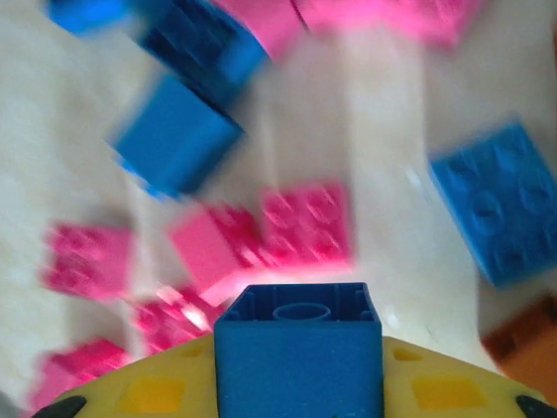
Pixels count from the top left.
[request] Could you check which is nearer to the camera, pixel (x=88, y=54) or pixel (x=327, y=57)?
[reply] Pixel (x=327, y=57) is closest.
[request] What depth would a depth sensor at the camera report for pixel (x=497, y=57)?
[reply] 146 millimeters, roughly.
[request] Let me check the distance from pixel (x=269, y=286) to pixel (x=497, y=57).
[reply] Around 127 millimeters.
